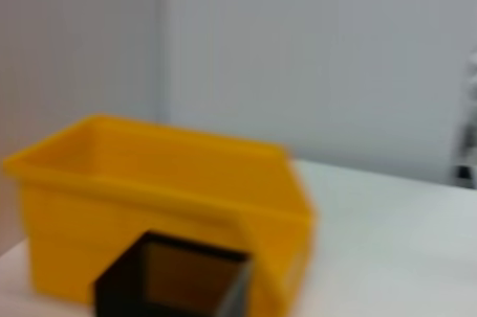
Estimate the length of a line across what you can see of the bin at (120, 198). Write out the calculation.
Actual size ≈ 23.6 cm
Edge pixels: (19, 190), (309, 252)
Size in the image = √((309 - 19)² + (252 - 190)²) = 297 px
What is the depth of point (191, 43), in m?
0.876
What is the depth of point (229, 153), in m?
0.558
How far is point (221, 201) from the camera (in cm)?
57.5
